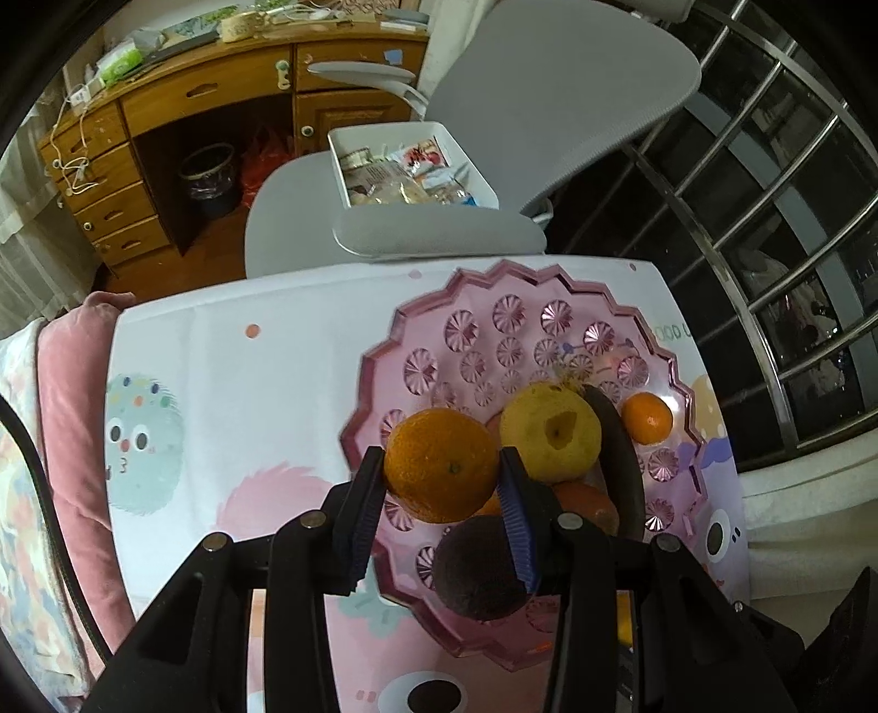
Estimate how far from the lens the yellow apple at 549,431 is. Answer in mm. 202
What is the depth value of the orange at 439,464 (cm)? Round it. 10
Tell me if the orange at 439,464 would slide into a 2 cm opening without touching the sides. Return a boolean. False
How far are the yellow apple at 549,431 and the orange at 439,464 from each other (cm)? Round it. 12
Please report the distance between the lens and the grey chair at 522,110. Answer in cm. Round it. 39
